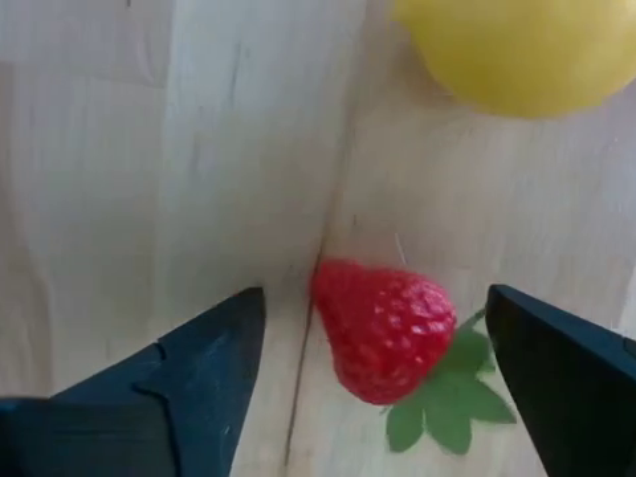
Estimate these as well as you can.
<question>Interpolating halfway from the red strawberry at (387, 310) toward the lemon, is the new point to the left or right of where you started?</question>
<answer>Right</answer>
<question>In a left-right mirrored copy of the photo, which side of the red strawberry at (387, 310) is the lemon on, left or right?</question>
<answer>Left</answer>
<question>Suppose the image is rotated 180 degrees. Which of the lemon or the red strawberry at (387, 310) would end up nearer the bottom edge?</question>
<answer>The lemon</answer>
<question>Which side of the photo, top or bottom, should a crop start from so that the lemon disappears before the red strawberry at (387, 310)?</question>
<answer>Top</answer>
